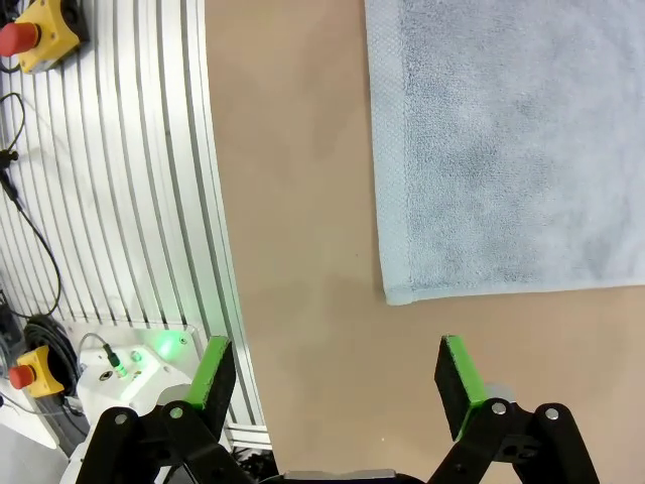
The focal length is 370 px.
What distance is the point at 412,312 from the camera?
0.24m

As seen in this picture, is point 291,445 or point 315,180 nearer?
point 315,180

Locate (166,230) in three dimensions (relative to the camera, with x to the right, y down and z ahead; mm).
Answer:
(-177, -21, 386)

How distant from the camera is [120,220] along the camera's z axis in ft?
1.28

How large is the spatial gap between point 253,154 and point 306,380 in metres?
0.17

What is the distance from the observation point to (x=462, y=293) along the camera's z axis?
0.23 meters

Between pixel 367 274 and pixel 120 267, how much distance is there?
337mm

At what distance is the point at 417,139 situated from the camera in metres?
0.20

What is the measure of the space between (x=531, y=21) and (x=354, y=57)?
11.2 centimetres

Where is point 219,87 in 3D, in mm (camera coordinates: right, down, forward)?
(-63, -96, 197)

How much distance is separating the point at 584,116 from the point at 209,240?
1.197ft

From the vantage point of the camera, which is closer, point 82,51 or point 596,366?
point 596,366

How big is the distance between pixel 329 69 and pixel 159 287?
34.0 centimetres

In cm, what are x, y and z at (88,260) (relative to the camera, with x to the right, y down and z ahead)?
(-31.4, 1.6, 41.6)

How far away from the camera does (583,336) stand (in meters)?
0.23

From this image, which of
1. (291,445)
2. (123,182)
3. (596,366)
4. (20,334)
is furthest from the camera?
(20,334)

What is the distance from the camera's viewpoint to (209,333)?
1.420ft

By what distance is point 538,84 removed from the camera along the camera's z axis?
0.18 metres

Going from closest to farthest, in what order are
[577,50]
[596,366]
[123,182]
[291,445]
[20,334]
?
[577,50], [596,366], [291,445], [123,182], [20,334]

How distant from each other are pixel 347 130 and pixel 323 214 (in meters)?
0.05

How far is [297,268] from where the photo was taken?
9.28 inches

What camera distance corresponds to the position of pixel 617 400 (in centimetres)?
25.8

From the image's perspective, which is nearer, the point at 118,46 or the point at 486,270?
the point at 486,270
